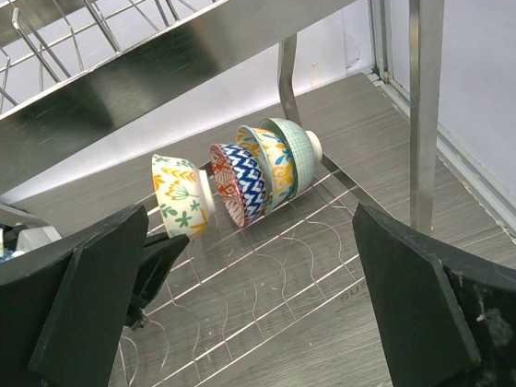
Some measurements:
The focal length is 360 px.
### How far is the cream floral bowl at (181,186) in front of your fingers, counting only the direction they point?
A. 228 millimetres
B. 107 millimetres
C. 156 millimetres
C

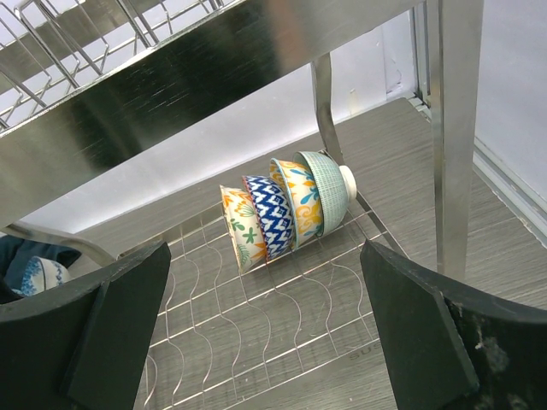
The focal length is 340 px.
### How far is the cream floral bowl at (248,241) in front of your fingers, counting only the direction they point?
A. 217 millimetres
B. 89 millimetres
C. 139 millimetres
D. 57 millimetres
C

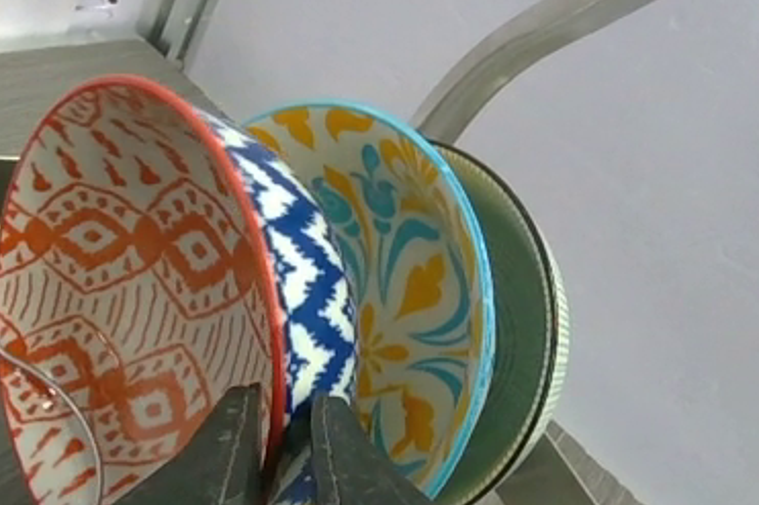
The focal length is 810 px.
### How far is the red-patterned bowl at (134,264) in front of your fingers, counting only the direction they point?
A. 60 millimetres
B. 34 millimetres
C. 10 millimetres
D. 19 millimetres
A

